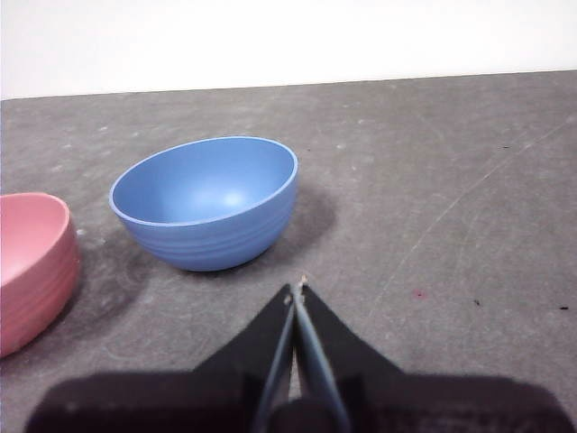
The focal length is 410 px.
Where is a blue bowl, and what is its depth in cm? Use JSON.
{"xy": [205, 205], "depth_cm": 38.6}
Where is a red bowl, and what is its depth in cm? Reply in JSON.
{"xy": [41, 259], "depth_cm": 25.2}
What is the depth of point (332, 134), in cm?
54.6
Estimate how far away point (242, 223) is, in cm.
27.3
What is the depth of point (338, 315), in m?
0.282
